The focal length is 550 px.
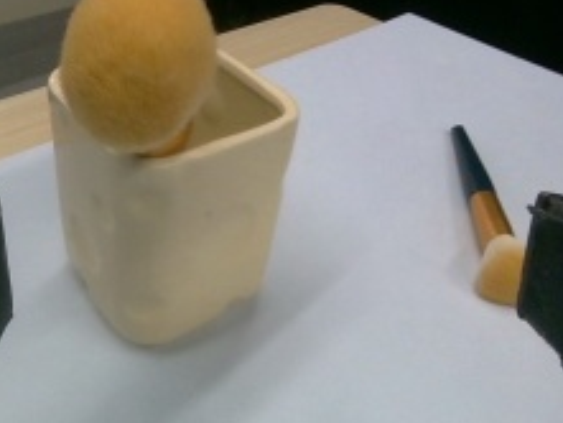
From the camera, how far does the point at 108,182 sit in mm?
189

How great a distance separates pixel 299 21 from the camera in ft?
2.030

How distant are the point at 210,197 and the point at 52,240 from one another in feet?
0.429

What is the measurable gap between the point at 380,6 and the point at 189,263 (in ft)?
3.770

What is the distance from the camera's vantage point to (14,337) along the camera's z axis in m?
0.240

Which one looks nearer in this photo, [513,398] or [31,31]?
[513,398]

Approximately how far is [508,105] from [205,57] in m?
0.407

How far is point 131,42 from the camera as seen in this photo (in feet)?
0.417

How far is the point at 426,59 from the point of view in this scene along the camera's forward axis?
53.7cm

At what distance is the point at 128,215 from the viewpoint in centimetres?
19.1

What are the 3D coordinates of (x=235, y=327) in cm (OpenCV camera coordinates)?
(-2.3, 5.6, 26.9)

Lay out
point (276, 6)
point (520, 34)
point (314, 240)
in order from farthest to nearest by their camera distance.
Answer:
point (276, 6), point (520, 34), point (314, 240)

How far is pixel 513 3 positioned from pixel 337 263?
2.887 feet

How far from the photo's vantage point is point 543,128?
0.467 metres

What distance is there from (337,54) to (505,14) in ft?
2.126

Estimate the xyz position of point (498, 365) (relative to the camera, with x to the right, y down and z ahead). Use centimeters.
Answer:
(10.1, 7.3, 28.2)

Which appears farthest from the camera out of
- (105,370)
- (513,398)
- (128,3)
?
(513,398)

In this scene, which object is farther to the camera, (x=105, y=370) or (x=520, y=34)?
(x=520, y=34)

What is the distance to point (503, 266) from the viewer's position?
12.03 inches

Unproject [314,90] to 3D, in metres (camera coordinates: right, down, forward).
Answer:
(0.026, -0.100, 0.459)

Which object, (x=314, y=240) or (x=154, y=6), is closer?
(x=154, y=6)

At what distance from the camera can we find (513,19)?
3.339 feet

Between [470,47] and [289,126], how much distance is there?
0.429m
